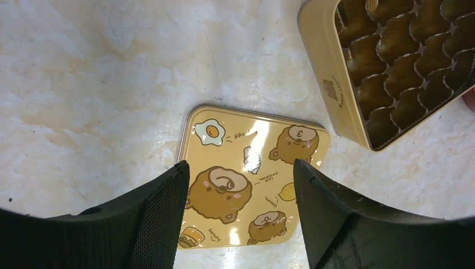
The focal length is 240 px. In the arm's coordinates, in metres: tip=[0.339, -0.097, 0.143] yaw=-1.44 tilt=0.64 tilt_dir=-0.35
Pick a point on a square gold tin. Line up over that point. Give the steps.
Square gold tin: pixel (243, 145)
Spot straight below the gripper: (205, 121)
Error right in the picture ≈ 0.042 m
Error up in the picture ≈ -0.032 m
Picture right, in the arm's axes = (cos(yaw), sin(yaw)) = (cos(-1.44), sin(-1.44)) = (0.130, -0.991)
Picture up, in the arm's axes = (-sin(yaw), cos(yaw)) = (0.991, 0.130)
Move = error right · picture right + error up · picture up = 0.042 · (0.130, -0.991) + (-0.032) · (0.991, 0.130) = (-0.026, -0.046) m
Target = tip + move = (0.339, -0.097) + (-0.026, -0.046) = (0.313, -0.143) m
Distance to move = √((-0.026)² + (-0.046)²) = 0.053 m
Already lined up (within 0.02 m)? 0.053 ≥ 0.02, so no
